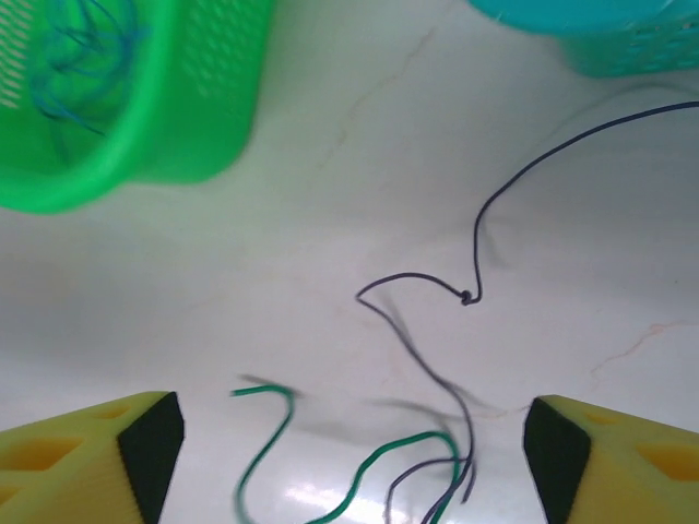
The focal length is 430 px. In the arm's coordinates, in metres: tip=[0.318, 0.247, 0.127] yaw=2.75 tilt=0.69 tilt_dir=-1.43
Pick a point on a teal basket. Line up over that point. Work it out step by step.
Teal basket: pixel (668, 37)
Going straight down, the gripper lands at: (444, 362)
Gap right in the image ~ 0.079 m
Gap up in the image ~ 0.105 m
Image right, in the arm's axes = (cos(yaw), sin(yaw)) = (cos(2.75), sin(2.75)) = (-0.924, 0.382)
Image up, in the arm's axes = (-sin(yaw), cos(yaw)) = (-0.382, -0.924)
Move = gap right * image right + gap up * image up = 0.079 * (-0.924, 0.382) + 0.105 * (-0.382, -0.924) = (-0.113, -0.067) m
Target = tip + move = (0.318, 0.247) + (-0.113, -0.067) = (0.205, 0.180) m
Length of the move = sqrt((-0.113)**2 + (-0.067)**2) = 0.131 m
Lined up before the move (within 0.02 m)? 0.131 >= 0.02, so no
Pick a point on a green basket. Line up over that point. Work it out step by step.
Green basket: pixel (180, 130)
Going straight down, the gripper lands at: (444, 362)
Gap right in the image ~ -0.100 m
Gap up in the image ~ 0.100 m
Image right, in the arm's axes = (cos(yaw), sin(yaw)) = (cos(2.75), sin(2.75)) = (-0.924, 0.382)
Image up, in the arm's axes = (-sin(yaw), cos(yaw)) = (-0.382, -0.924)
Move = gap right * image right + gap up * image up = -0.100 * (-0.924, 0.382) + 0.100 * (-0.382, -0.924) = (0.054, -0.131) m
Target = tip + move = (0.318, 0.247) + (0.054, -0.131) = (0.372, 0.116) m
Length of the move = sqrt(0.054**2 + (-0.131)**2) = 0.142 m
Lined up before the move (within 0.02 m)? 0.142 >= 0.02, so no
